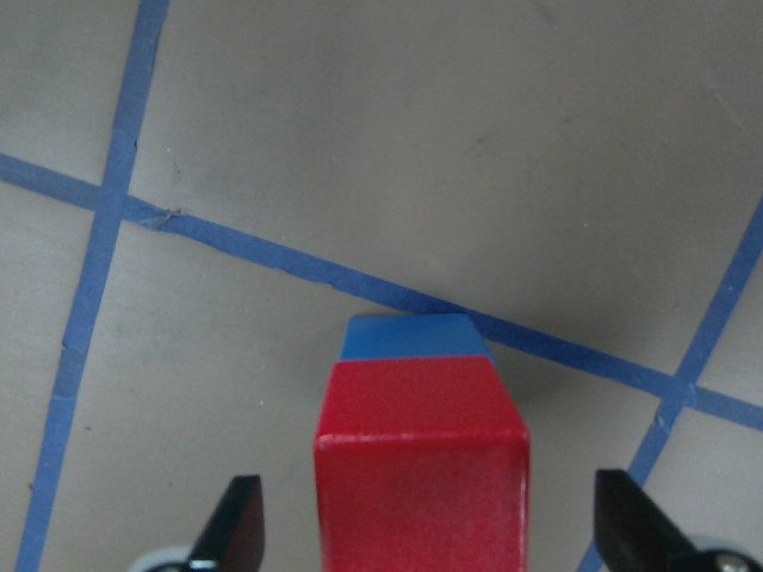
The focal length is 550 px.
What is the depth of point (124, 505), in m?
0.24
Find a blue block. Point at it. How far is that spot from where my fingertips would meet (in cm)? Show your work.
Where the fingertips would meet: at (425, 489), depth ≈ 16.0 cm
Blue block: at (435, 334), depth ≈ 19.4 cm
Ahead = object depth - fingertip depth = 19.4 - 16.0 = 3.4 cm
Right of the fingertips ≈ 0.6 cm
Down from the fingertips ≈ -4.2 cm
Total distance = sqrt(ahead^2 + right^2 + down^2) = sqrt(3.4^2 + 0.6^2 + (-4.2)^2) = 5.4 cm
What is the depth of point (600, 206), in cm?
20.9
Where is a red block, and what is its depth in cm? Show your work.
Pixel: (422, 443)
Opposite edges: (315, 464), (528, 464)
Apparent span = 528 - 315 = 213 px
Actual span ≈ 5.0 cm
Depth = focal length * actual span / apparent span = 550 * 5.0 / 213 = 12.9 cm
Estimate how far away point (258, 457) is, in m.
0.23
